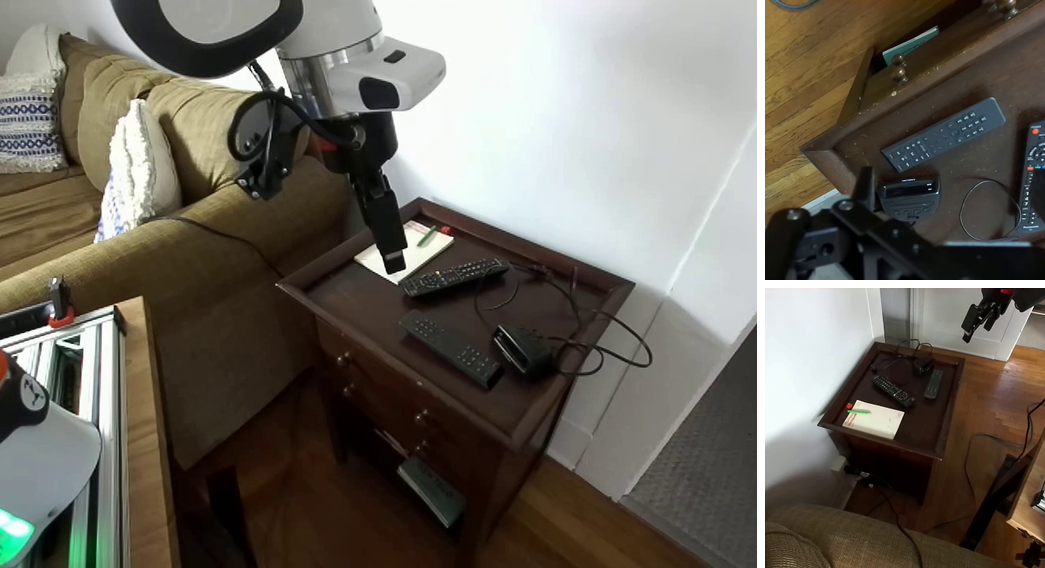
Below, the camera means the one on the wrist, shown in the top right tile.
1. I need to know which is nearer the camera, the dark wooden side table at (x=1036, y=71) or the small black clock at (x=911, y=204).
dark wooden side table
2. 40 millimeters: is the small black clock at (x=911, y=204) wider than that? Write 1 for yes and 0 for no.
1
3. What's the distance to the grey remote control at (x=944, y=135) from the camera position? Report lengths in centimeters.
40.3
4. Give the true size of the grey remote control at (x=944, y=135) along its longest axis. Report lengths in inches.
6.7
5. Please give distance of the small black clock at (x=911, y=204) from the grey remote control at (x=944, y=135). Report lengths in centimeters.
12.4
